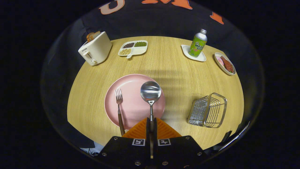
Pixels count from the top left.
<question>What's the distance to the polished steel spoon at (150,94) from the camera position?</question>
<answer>15.3 cm</answer>
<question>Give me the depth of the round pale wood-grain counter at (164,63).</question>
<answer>32.0 cm</answer>
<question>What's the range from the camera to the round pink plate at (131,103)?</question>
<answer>24.8 cm</answer>
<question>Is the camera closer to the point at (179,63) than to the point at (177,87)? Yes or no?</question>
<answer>No</answer>
